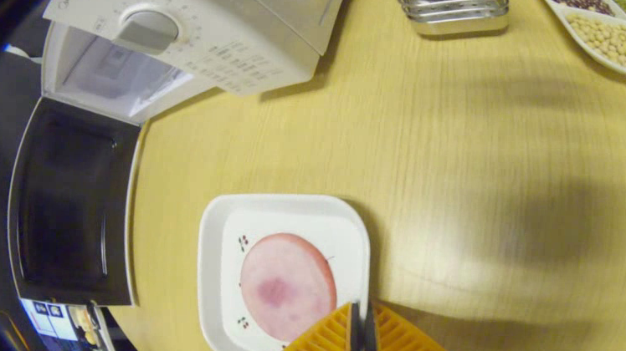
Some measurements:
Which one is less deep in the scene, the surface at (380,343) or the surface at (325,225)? The surface at (380,343).
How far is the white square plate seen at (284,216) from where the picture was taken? About 16.3 cm.
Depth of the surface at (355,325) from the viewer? About 10.3 cm.
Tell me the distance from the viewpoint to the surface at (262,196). About 16.2 cm.
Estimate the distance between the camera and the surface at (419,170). About 12.7 cm.
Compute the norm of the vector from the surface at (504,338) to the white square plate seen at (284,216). About 14.6 cm.
